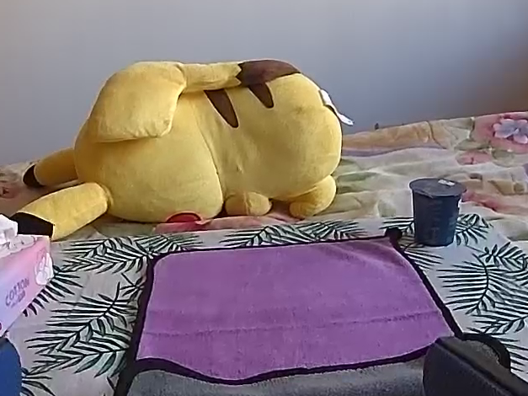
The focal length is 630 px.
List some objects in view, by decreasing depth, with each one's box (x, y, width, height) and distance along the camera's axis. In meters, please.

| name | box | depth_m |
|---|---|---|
| yellow plush toy | [15, 61, 327, 177] | 0.827 |
| dark blue cup | [409, 178, 57, 68] | 0.677 |

